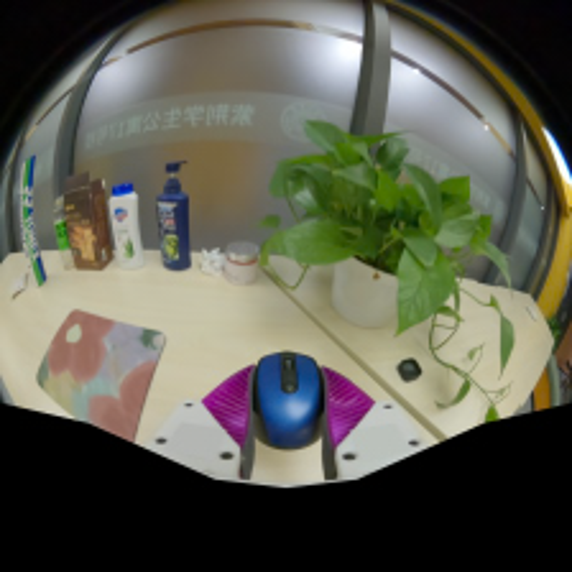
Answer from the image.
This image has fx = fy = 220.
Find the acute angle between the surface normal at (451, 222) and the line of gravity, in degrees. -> 51 deg
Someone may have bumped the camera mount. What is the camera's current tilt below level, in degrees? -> 34 deg
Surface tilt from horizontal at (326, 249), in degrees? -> 15 deg
